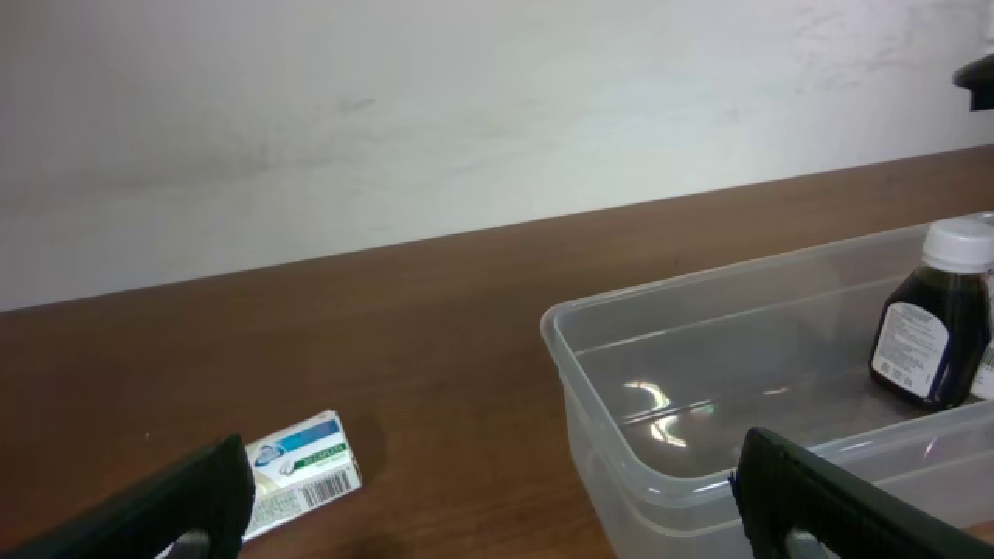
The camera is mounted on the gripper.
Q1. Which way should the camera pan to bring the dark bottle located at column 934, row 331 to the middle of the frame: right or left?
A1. right

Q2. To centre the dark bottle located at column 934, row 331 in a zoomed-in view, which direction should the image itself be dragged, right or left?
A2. left

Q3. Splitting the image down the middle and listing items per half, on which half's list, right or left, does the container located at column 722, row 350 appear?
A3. right

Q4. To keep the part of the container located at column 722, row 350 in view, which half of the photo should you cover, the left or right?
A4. left

